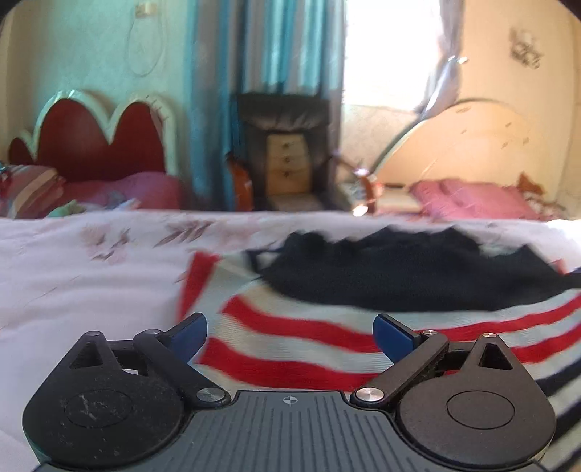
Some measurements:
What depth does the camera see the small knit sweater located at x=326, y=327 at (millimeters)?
Around 176 millimeters
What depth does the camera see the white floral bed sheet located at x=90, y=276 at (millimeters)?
Around 216 millimeters
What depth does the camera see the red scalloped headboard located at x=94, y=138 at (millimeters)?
Around 1162 millimeters
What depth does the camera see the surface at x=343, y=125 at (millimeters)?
Around 1415 millimeters
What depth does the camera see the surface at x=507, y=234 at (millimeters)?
Around 340 millimeters
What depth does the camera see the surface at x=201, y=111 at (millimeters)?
Around 1181 millimeters
